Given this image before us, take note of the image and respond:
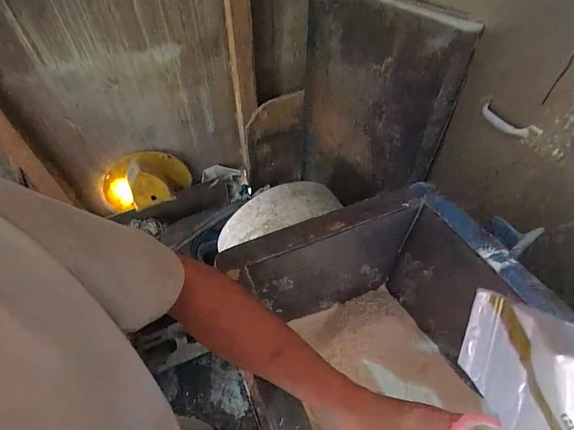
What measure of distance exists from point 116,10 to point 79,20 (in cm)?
9.3

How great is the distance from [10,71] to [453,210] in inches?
41.27

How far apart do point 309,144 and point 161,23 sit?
566 millimetres

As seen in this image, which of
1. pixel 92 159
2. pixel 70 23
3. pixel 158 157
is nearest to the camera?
pixel 70 23

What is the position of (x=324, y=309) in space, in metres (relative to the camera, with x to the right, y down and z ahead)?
(0.081, 0.202, 0.684)

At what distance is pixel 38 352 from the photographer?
178mm

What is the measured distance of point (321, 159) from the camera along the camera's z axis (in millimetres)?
1172

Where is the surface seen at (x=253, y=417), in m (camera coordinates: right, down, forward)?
(-0.120, 0.718, 1.134)

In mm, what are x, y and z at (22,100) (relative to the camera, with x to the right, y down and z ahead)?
(-711, -308, 857)

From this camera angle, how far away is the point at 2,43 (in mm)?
729

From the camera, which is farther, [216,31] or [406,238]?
[216,31]

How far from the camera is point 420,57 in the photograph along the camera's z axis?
0.621 m

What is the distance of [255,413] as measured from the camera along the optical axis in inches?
44.51

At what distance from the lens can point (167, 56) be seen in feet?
2.967

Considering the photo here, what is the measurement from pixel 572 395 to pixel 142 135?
113.1cm

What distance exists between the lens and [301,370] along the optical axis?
30.4cm

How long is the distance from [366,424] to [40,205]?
0.308 m

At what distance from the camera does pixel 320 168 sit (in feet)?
3.970

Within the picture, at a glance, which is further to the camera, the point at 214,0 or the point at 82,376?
the point at 214,0

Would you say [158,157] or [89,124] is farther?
[158,157]

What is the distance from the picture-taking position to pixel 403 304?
2.283ft

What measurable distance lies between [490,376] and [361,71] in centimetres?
74.2

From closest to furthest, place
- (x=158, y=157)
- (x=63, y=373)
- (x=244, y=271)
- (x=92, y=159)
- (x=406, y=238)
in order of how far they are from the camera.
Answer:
(x=63, y=373) → (x=244, y=271) → (x=406, y=238) → (x=92, y=159) → (x=158, y=157)
